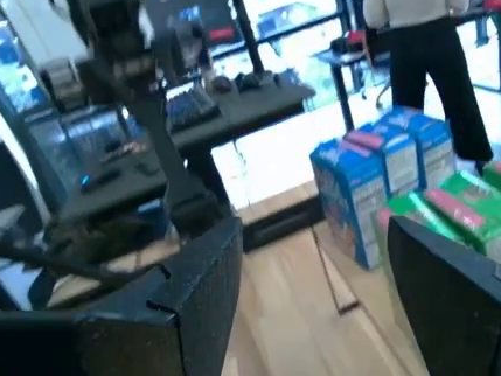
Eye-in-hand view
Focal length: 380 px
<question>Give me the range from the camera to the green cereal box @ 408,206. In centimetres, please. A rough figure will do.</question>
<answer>around 27 centimeters</answer>
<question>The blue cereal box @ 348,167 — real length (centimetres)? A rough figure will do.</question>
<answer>around 14 centimeters</answer>
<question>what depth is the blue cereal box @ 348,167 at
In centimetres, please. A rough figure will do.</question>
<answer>around 35 centimeters</answer>
